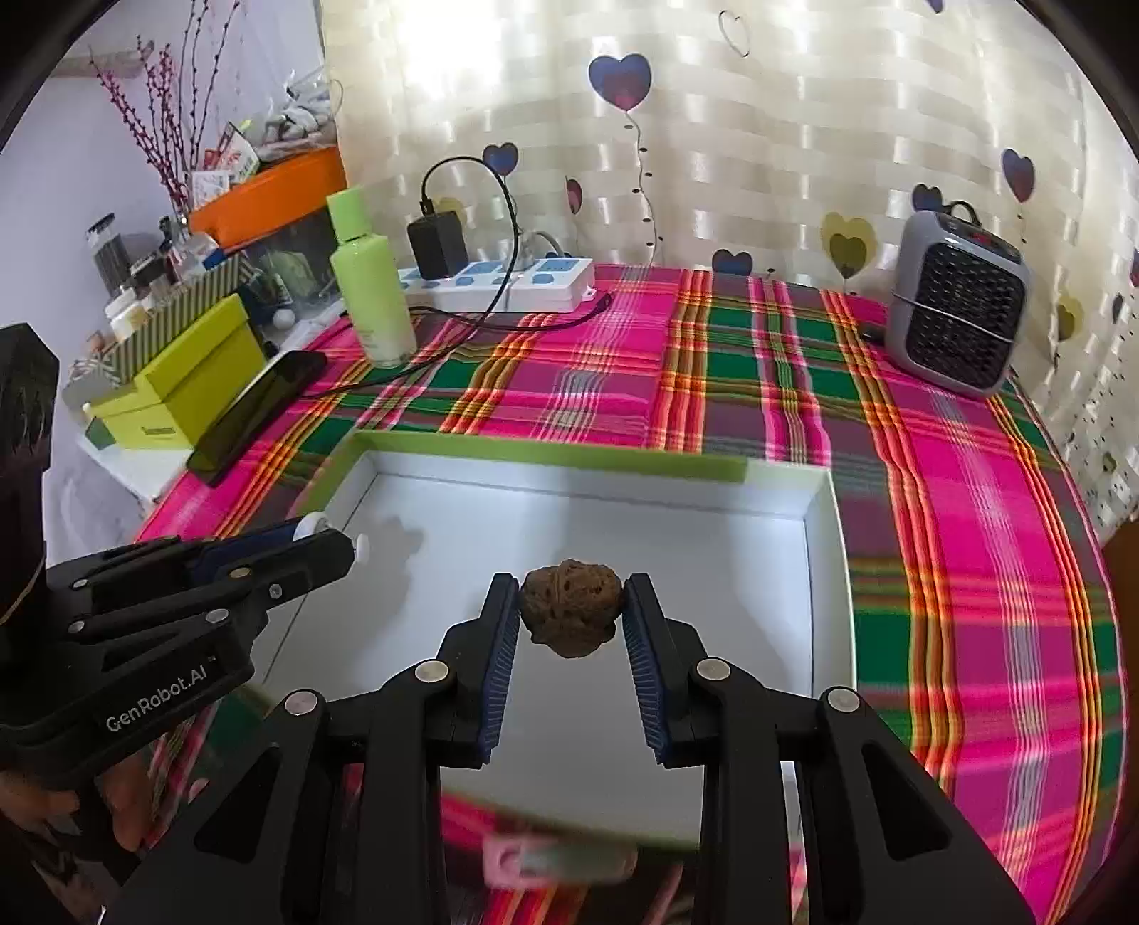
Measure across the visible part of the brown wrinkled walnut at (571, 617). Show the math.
True size ≈ 2.7 cm
Edges: (571, 559), (571, 659)
Size in pixels = 659 - 559 = 100 px
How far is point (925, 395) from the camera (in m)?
0.243
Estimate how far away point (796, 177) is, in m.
0.327
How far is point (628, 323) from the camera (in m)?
0.337
